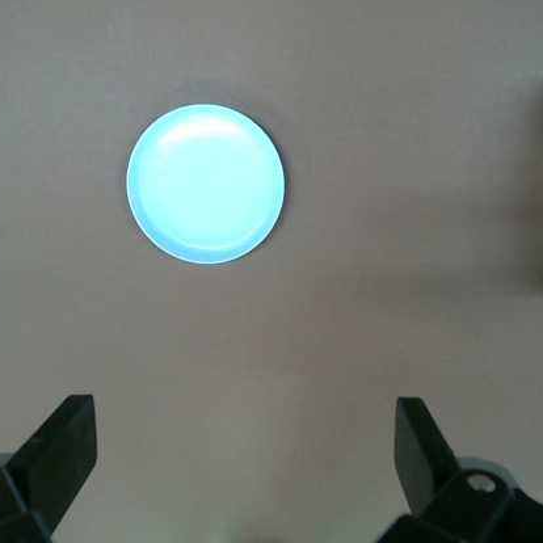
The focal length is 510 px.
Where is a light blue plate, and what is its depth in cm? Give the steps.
Pixel: (203, 184)
Edge pixels: (205, 104), (205, 264)
Apparent size = 264 - 104 = 160 px
True size: about 18.6 cm
Depth = focal length * true size / apparent size = 510 * 18.6 / 160 = 59.3 cm
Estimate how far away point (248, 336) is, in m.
0.638
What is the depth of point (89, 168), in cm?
61.2
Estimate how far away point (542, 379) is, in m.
0.628
